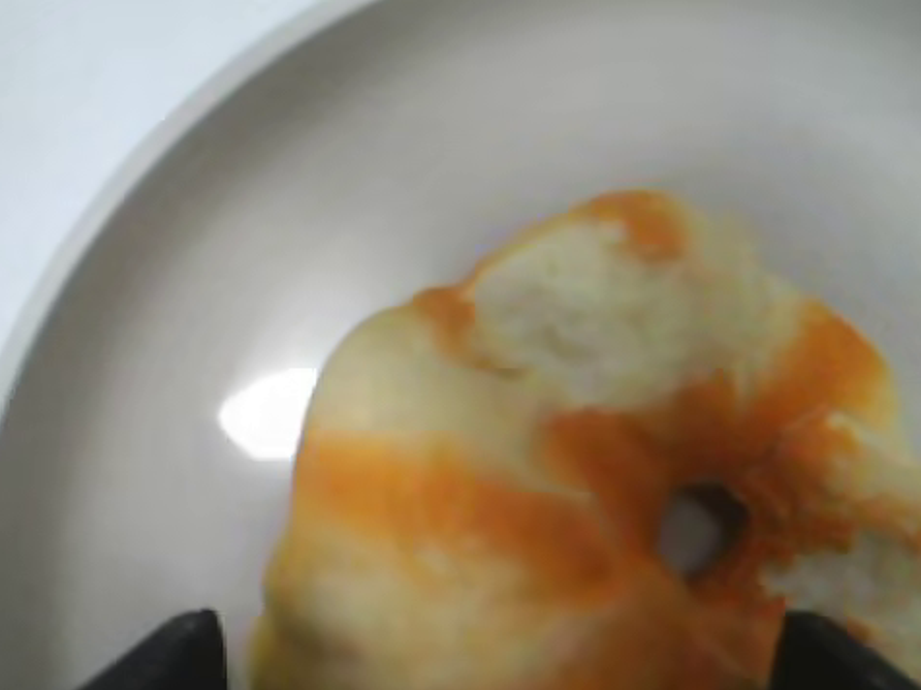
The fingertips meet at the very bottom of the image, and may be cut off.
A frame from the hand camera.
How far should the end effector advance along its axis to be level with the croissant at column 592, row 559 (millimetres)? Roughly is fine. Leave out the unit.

7

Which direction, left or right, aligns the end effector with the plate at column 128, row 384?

left

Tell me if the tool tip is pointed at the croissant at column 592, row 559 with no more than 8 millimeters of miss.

Nope.

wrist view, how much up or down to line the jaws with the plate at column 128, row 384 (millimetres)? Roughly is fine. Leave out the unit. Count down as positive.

-27

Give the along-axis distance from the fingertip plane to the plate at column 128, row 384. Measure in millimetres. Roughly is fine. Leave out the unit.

37

